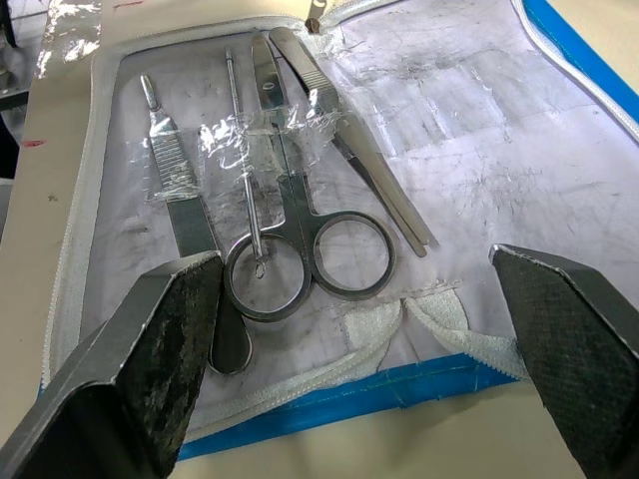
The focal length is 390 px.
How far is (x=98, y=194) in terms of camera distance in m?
0.13

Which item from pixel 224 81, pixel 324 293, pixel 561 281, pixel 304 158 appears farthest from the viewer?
pixel 224 81

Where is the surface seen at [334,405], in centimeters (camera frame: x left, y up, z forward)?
(-0.4, -3.8, 8.8)

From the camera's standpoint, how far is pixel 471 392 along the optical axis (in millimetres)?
88

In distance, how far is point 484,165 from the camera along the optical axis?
119 mm

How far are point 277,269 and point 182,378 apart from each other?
38 mm

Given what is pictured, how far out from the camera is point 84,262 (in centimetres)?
11.5

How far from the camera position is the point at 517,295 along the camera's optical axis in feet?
0.29

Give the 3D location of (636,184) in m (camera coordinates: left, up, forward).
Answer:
(-0.090, 0.015, 0.110)

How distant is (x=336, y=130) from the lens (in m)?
0.13

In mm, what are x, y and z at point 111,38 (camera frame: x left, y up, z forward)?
(104, 99, 193)

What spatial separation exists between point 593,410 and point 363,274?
55mm

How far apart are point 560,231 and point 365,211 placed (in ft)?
0.17

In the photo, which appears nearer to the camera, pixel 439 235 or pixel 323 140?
pixel 439 235

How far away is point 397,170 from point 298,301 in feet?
0.17

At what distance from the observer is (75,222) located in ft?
0.40

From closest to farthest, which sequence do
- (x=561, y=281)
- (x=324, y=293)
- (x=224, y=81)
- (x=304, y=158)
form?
(x=561, y=281) < (x=324, y=293) < (x=304, y=158) < (x=224, y=81)

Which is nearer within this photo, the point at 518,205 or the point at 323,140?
the point at 518,205

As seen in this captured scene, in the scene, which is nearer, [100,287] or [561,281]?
[561,281]

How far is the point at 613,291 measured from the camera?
6.8 cm

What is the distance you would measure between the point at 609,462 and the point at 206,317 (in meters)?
0.08

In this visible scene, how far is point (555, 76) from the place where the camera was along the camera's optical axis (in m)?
0.14

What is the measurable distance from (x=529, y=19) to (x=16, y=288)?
21.0 cm
